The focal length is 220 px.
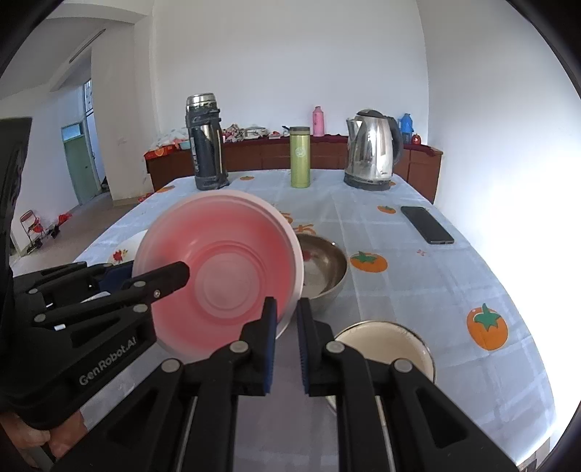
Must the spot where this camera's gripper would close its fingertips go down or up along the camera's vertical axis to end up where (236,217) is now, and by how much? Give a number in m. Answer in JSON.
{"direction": "up", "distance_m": 0.059}

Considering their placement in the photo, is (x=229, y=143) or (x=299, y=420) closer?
(x=299, y=420)

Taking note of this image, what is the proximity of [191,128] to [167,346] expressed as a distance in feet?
2.220

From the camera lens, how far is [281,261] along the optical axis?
149 mm

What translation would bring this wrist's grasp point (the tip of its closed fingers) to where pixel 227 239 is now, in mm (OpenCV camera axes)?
(-45, -43, 39)

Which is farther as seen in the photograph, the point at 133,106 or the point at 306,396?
the point at 133,106

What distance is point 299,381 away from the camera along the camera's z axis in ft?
0.626

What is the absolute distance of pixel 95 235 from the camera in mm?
2353

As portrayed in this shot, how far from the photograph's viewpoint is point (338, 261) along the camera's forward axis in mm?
264

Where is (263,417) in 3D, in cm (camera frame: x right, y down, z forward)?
(-1.9, 15.4, 16.0)

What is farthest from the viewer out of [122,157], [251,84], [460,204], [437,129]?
[122,157]

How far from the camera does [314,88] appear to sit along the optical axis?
2046 mm

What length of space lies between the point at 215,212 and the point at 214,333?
91mm

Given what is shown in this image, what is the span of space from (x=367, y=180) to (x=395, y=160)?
0.142 metres

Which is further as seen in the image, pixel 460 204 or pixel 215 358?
pixel 460 204

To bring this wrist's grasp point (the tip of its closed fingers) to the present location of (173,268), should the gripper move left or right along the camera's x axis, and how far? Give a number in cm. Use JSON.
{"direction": "left", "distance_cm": 7.3}

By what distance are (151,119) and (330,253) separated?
3.385 meters

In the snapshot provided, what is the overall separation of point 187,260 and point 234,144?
7.752 feet

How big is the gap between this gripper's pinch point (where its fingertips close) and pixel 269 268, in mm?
41

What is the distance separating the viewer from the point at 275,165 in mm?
2258

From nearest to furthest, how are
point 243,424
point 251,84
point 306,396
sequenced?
1. point 243,424
2. point 306,396
3. point 251,84

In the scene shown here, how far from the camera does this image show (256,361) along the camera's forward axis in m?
0.073

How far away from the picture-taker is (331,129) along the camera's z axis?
7.525ft

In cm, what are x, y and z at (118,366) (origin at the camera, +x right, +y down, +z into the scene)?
(-6.1, 4.3, 5.6)

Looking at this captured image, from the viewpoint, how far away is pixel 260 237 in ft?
0.519

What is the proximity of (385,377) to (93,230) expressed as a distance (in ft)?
12.765

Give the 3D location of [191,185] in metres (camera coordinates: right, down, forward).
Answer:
(-0.351, -0.238, 0.768)
